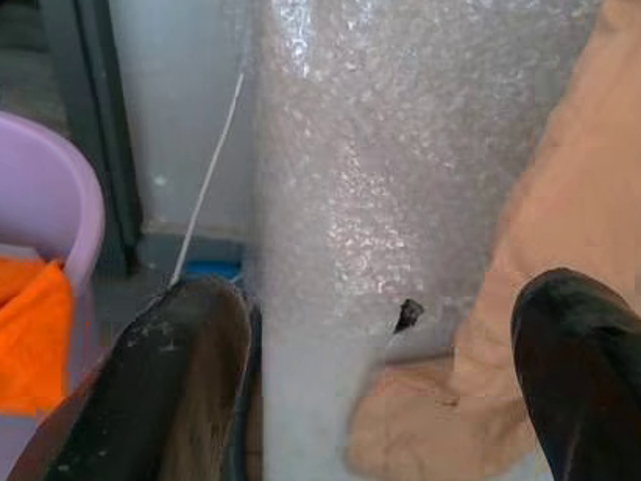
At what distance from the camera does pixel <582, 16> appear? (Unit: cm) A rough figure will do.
33 cm
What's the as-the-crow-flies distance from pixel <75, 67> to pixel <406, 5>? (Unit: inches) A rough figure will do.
29 in
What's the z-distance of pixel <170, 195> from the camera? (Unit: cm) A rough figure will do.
114 cm
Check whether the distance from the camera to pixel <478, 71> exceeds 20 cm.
Yes
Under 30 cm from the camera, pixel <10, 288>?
No
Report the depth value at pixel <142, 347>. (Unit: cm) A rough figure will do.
7 cm
